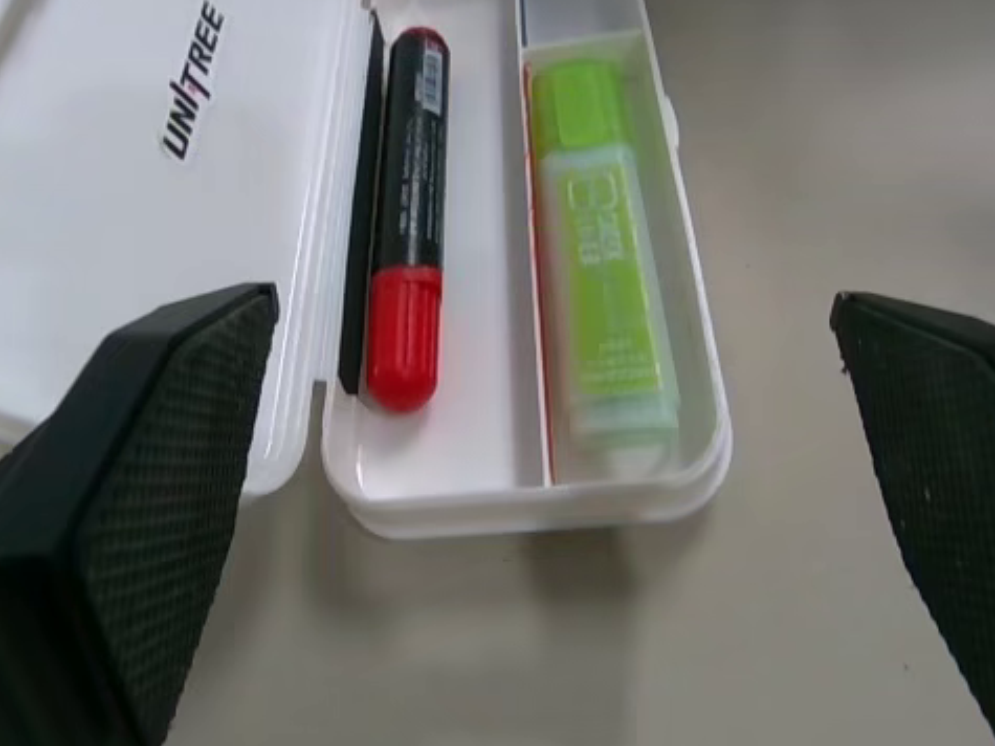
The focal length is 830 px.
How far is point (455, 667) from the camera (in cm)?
15.5
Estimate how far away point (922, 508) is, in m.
0.083
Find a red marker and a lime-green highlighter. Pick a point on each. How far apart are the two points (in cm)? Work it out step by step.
Red marker: at (411, 181), depth ~ 20.8 cm
Lime-green highlighter: at (608, 342), depth ~ 17.5 cm
Difference in the image plane ~ 5.9 cm
Depth difference = 20.8 - 17.5 = 3.3 cm
Straight-line distance = sqrt(difference in the image plane**2 + depth difference**2) = sqrt(5.9**2 + 3.3**2) = 6.8 cm
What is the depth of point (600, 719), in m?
0.144
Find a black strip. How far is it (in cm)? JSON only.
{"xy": [365, 177], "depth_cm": 22.0}
